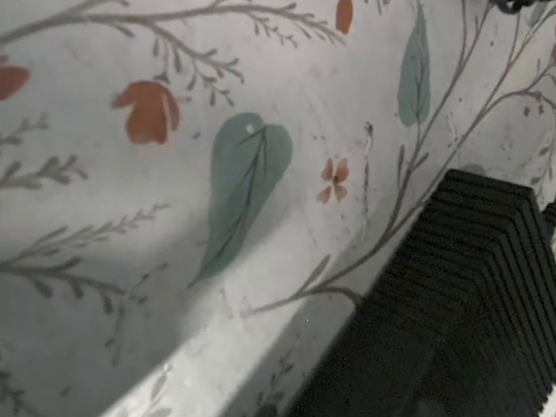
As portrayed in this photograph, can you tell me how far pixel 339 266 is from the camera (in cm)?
13.9

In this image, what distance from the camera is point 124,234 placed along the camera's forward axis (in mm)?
104

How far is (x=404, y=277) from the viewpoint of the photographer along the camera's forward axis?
0.143 m

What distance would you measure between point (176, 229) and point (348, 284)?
0.052 metres

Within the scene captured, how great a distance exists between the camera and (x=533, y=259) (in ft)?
0.484

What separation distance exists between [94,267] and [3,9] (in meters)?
0.042

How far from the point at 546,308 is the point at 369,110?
0.078m

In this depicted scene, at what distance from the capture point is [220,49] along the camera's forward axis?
0.107 metres

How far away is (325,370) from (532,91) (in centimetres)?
12.0

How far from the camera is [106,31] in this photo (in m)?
0.094

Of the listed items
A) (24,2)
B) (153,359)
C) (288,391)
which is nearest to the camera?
(24,2)

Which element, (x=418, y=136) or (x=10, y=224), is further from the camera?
(x=418, y=136)

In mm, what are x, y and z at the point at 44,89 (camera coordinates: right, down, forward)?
(-37, -18, 90)

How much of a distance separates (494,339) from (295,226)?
6.1 centimetres

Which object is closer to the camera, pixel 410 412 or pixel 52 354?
pixel 52 354

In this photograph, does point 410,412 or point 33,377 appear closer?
point 33,377

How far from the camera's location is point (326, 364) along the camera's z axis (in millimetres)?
138

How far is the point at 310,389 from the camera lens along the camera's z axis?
0.136 metres

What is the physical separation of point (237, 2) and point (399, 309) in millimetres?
79

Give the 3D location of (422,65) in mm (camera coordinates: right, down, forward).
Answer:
(41, -38, 146)

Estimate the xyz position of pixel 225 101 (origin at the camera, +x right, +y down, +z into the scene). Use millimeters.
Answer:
(-10, -21, 110)

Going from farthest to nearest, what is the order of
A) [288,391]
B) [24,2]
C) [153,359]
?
[288,391] → [153,359] → [24,2]

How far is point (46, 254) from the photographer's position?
9.6cm
